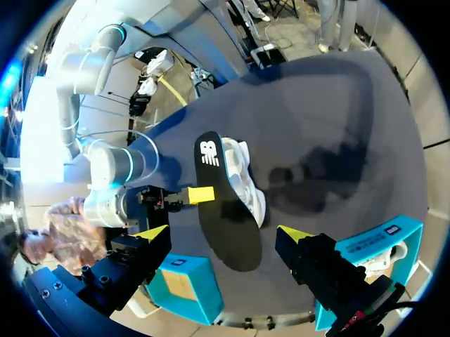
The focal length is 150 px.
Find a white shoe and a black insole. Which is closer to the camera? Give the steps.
White shoe: at (252, 196), depth ≈ 39.4 cm
Black insole: at (230, 229), depth ≈ 22.1 cm
Comparison: 22.1 < 39.4
Answer: black insole
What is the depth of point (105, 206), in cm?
24.1
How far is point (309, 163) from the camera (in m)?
0.384
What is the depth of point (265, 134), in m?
0.445
